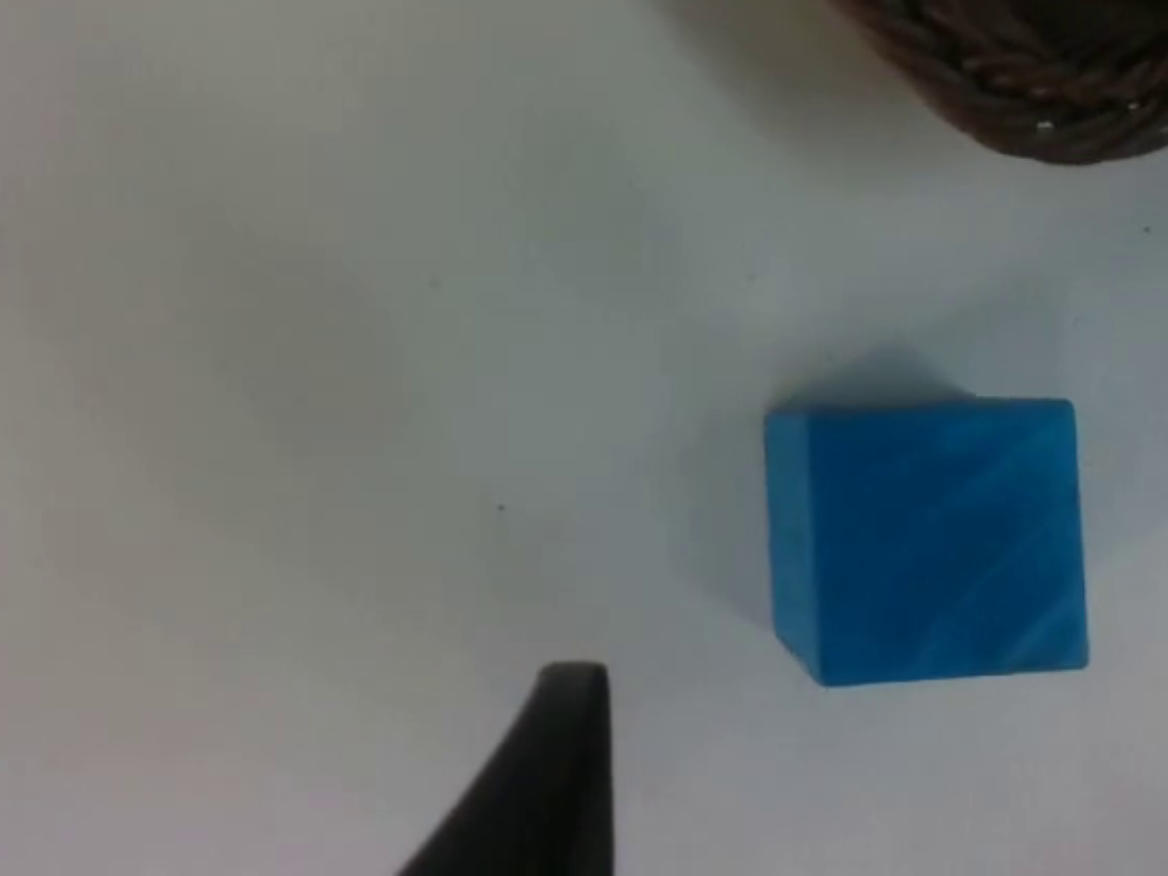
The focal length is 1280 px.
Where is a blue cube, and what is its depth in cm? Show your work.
Location: (927, 522)
Endpoints: (918, 407), (934, 678)
Apparent size = √((934 - 918)² + (678 - 407)²) = 271 px
True size ≈ 4.8 cm
Distance = focal length · true size / apparent size = 1280 · 4.8 / 271 = 22.7 cm
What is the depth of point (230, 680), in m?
0.27
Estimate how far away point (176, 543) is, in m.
0.27
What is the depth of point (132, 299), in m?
0.27
